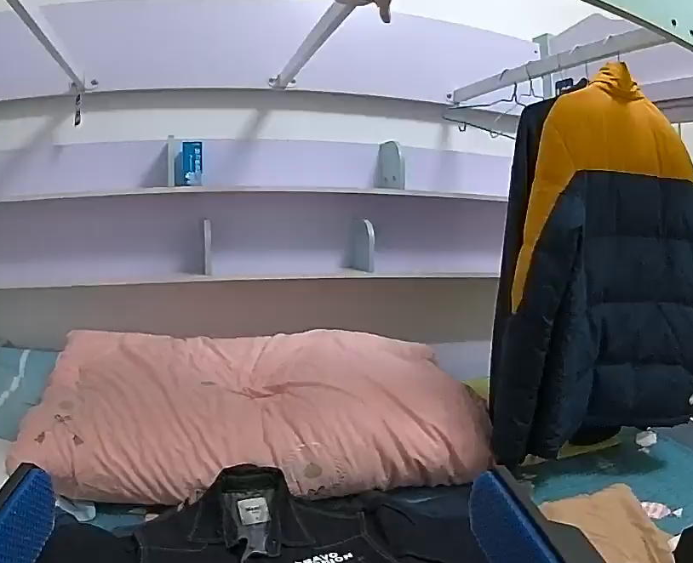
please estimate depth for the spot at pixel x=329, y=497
93.1 centimeters
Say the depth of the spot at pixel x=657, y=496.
95.5 centimeters
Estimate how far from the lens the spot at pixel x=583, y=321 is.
93.3 centimeters
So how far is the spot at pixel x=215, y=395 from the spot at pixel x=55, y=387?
36.9 centimeters
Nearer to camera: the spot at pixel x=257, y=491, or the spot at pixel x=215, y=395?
the spot at pixel x=257, y=491
